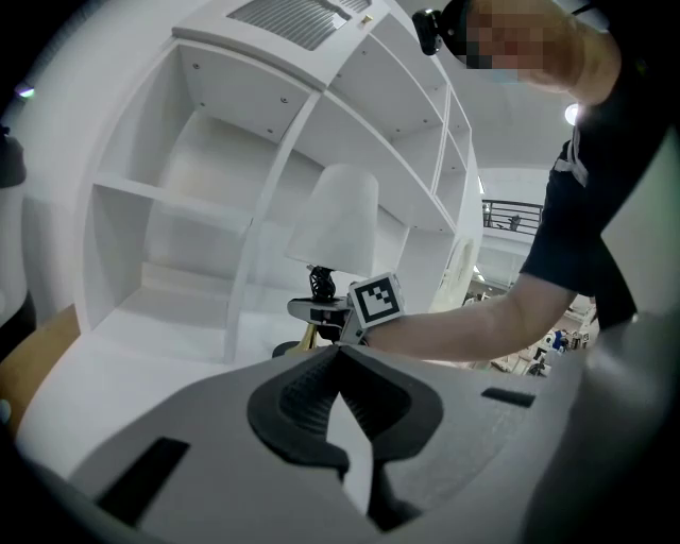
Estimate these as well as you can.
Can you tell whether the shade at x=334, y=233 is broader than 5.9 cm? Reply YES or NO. YES
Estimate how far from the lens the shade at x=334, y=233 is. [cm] 21.8
